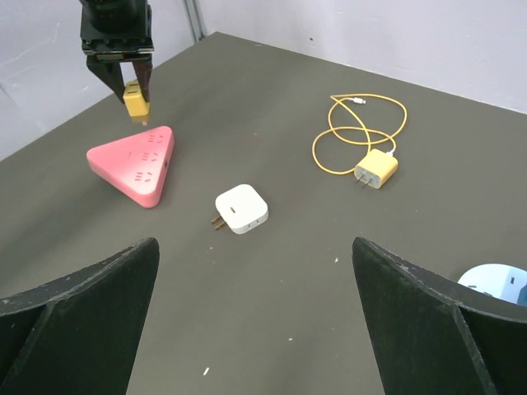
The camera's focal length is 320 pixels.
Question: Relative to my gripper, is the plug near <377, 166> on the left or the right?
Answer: right

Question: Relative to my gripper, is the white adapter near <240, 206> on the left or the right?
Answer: left

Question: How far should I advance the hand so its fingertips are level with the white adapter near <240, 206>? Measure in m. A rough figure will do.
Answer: about 0.19 m

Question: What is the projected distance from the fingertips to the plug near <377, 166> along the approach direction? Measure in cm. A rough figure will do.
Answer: about 23 cm

